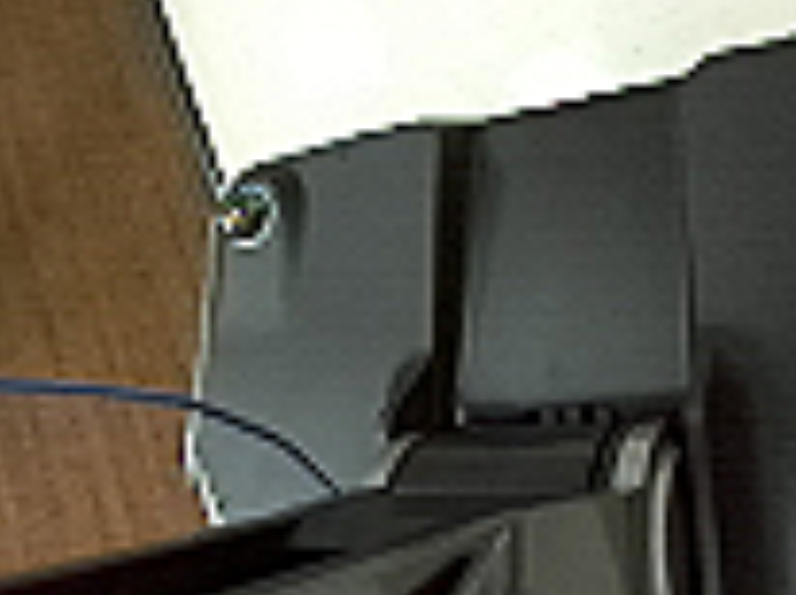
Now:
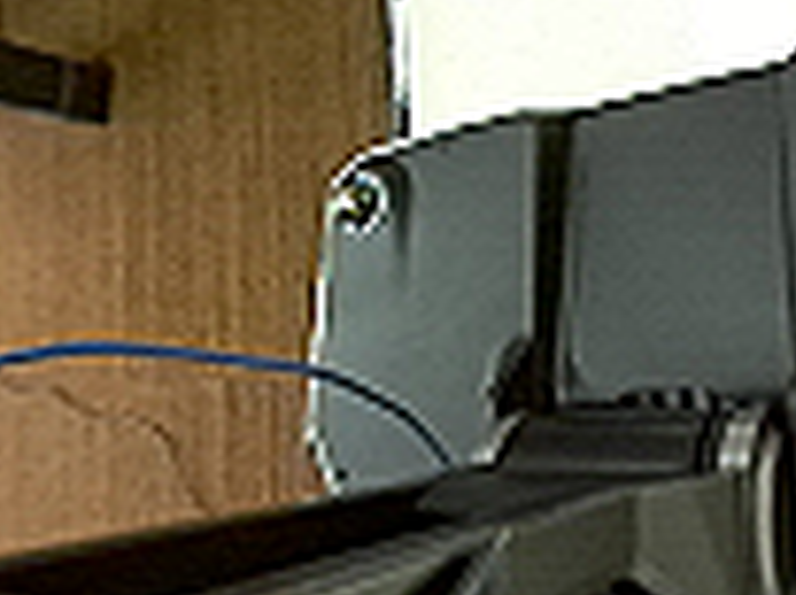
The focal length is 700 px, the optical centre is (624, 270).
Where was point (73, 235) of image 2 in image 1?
out of view
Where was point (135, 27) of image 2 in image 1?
out of view
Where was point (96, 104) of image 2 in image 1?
out of view
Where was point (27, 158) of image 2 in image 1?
out of view
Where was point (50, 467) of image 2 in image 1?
out of view
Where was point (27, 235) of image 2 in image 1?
out of view
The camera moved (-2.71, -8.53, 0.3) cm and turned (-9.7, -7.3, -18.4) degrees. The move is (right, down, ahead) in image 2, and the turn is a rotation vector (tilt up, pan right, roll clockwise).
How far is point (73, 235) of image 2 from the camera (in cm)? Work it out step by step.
Match in image 1: out of view, so can't triangulate
Estimated depth ≈ 128.3 cm
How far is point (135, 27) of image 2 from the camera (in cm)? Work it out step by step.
Match in image 1: out of view, so can't triangulate
Estimated depth ≈ 123.6 cm
